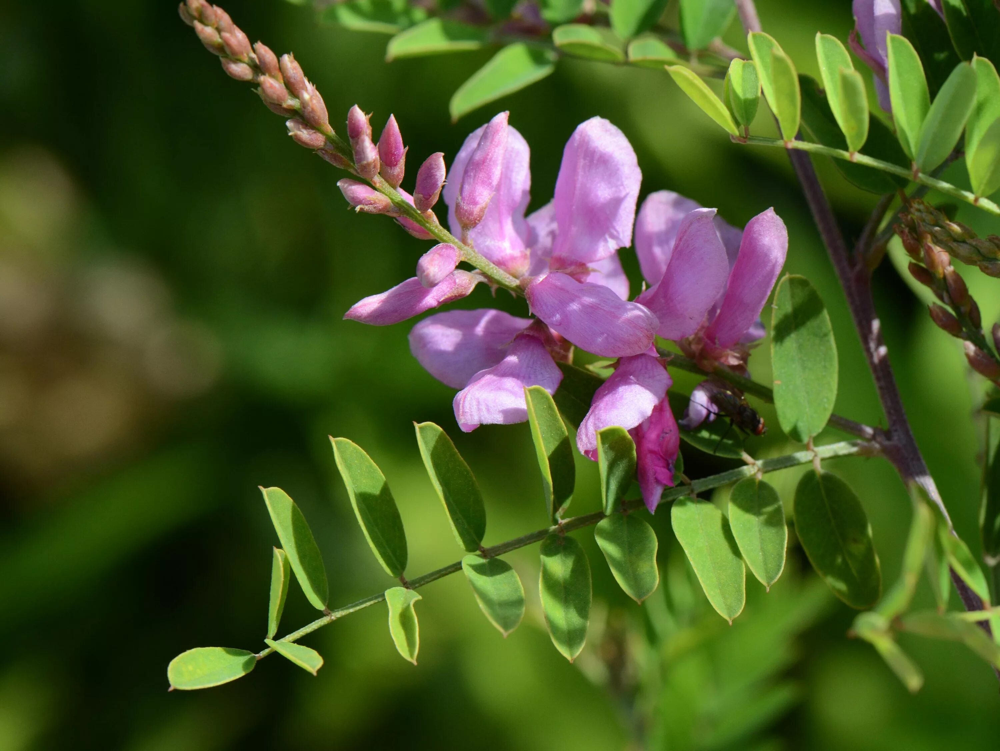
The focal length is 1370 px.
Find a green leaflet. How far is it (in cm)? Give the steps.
Pixel: (801, 358)
Endpoints: (797, 276), (807, 440)
Span in the image = √((807 - 797)² + (440 - 276)²) = 164 px
Real span ≈ 1.8 cm
Depth = focal length · real span / span in the image = 1370 · 1.8 / 164 = 15.0 cm
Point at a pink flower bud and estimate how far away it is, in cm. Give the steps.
Pixel: (482, 173)
Endpoints: (464, 229), (503, 112)
Span in the image = √((503 - 464)² + (229 - 112)²) = 123 px
Real span ≈ 1.3 cm
Depth = focal length · real span / span in the image = 1370 · 1.3 / 123 = 14.5 cm
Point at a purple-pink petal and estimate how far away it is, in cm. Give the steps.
Pixel: (594, 195)
Endpoints: (584, 263), (606, 121)
Span in the image = √((606 - 584)² + (263 - 121)²) = 144 px
Real span ≈ 1.6 cm
Depth = focal length · real span / span in the image = 1370 · 1.6 / 144 = 15.2 cm
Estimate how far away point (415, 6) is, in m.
0.188
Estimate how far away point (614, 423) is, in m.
0.136
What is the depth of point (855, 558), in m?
0.145
